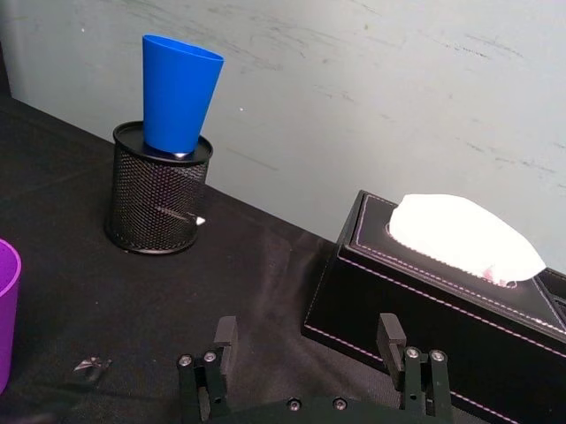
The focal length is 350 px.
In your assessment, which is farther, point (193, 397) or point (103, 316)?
point (103, 316)

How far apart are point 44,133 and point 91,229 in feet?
0.721

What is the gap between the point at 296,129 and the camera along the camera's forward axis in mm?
670

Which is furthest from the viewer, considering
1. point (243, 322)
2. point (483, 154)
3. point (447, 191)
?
point (447, 191)

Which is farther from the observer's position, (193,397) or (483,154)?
(483,154)

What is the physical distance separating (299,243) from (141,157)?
0.678 feet

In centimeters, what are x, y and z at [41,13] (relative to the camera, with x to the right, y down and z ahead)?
(-54.1, -44.7, 77.5)

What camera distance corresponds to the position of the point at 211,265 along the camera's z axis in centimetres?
32.9

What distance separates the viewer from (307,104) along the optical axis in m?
0.645

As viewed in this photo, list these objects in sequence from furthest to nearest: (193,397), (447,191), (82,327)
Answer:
1. (447,191)
2. (82,327)
3. (193,397)

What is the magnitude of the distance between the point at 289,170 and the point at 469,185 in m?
0.330

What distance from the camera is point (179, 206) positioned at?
11.92 inches

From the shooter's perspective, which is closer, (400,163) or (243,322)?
(243,322)

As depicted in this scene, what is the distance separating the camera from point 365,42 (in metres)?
0.574

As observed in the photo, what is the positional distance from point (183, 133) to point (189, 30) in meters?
0.494

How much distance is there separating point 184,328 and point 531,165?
58.5 centimetres

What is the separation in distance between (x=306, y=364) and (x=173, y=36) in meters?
0.670

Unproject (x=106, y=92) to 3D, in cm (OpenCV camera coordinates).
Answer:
(-40.3, -27.6, 79.2)

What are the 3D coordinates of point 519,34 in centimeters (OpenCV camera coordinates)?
(34.5, -26.0, 50.2)

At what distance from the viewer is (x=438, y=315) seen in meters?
0.241

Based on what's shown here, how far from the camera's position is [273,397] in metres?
0.230

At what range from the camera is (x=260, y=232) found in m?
0.403

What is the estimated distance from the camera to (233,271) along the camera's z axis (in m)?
0.330
